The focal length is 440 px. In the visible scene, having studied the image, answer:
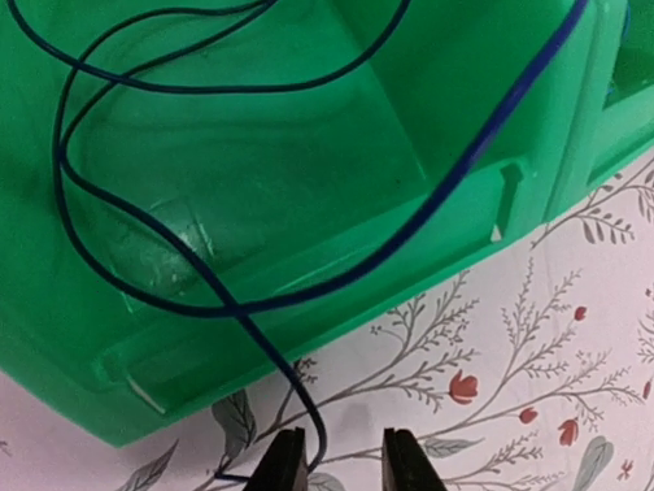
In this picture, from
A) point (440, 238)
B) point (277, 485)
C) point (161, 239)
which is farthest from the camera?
point (161, 239)

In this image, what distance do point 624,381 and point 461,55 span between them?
0.152 metres

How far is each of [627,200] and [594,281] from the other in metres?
0.044

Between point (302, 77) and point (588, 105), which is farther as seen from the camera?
point (302, 77)

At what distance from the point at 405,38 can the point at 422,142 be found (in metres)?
0.033

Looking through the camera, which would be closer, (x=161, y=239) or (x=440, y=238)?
(x=440, y=238)

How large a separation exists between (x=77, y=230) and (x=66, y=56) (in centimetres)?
5.4

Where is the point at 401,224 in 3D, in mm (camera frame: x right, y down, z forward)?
(15, -4, 89)

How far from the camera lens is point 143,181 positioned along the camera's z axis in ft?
0.388

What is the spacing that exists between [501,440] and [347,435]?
0.057 meters

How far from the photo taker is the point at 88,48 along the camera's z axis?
117 mm

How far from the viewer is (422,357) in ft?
0.438

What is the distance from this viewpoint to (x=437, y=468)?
13.0cm

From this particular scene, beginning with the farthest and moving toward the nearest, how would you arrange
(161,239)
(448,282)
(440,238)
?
(448,282) > (161,239) > (440,238)

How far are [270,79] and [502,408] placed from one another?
13.4cm

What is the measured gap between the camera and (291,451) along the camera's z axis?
85 mm

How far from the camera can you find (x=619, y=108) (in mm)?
109

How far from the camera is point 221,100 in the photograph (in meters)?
0.126

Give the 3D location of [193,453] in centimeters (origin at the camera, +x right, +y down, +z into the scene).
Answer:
(-3.8, 6.0, 11.4)

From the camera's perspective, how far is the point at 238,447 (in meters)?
0.118

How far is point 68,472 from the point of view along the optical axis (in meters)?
0.104

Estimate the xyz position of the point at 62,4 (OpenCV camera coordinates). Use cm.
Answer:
(-9.0, -7.9, 11.6)
